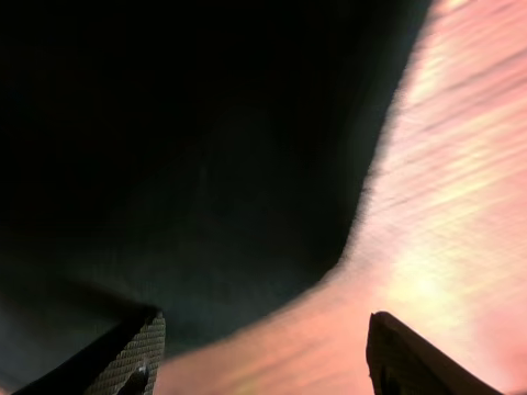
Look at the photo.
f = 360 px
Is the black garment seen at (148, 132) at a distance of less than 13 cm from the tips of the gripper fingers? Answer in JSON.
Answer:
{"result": true}
